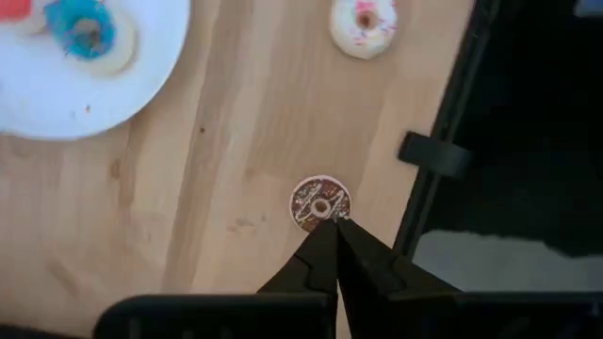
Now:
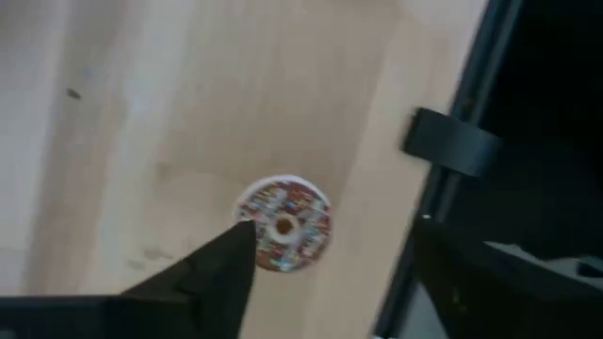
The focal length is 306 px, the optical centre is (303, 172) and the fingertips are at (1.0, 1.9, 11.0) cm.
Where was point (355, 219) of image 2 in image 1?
[367, 203]
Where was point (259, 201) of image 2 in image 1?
[306, 191]
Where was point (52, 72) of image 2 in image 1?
[191, 118]
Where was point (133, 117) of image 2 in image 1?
[232, 141]
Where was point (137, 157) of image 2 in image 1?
[235, 166]
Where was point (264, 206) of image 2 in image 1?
[309, 193]
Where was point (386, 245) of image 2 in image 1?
[389, 221]
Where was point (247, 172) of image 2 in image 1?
[299, 174]
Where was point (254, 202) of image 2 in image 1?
[303, 191]
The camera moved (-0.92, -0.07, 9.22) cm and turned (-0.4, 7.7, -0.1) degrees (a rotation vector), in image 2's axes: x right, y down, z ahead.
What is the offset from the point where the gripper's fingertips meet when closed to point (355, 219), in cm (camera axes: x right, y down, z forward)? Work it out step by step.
Match in image 1: (367, 203)
Lens distortion: small
Without the rotation = (367, 203) rotated by (0.4, -7.7, 0.1) degrees = (325, 200)
Parallax in x = 325 − 355 = -30 px
Pixels from centre = 325 − 303 = 22 px
Depth = (focal length × move right − pixels from centre × move ahead) ÷ parallax = (306 × (-0.92) − 22 × 9.22) ÷ (-30) = (-281.52 − 202.84) ÷ (-30) = -484.36 ÷ (-30) = 16.1 cm
Right of the camera = (x − centre x) × depth ÷ focal length = (355 − 303) × 16.1 ÷ 306 = 2.7 cm
Down from the camera = (y − centre y) × depth ÷ focal length = (219 − 172) × 16.1 ÷ 306 = 2.5 cm
From the fingertips = (right, down, depth) − fingertips = (2.7, 2.5, 16.1) − (1.0, 1.9, 11.0) = (1.7, 0.6, 5.1) cm
Between the fingers? no
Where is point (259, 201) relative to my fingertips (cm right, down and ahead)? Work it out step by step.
Match in image 1: (306, 191)
Lens distortion: small
Without the rotation = (306, 191) rotated by (0.4, -7.7, 0.1) degrees = (265, 189)
Parallax in y = 189 − 201 = -12 px
Pixels from centre = 189 − 172 = 17 px
Depth = (focal length × move down − pixels from centre × move ahead) ÷ parallax = (306 × (-0.07) − 17 × 9.22) ÷ (-12) = (-21.42 − 156.74) ÷ (-12) = -178.16 ÷ (-12) = 14.8 cm
Right of the camera = (x − centre x) × depth ÷ focal length = (259 − 303) × 14.8 ÷ 306 = -2.1 cm
Down from the camera = (y − centre y) × depth ÷ focal length = (201 − 172) × 14.8 ÷ 306 = 1.4 cm
From the fingertips = (right, down, depth) − fingertips = (-2.1, 1.4, 14.8) − (1.0, 1.9, 11.0) = (-3.1, -0.5, 3.8) cm
Between the fingers? no
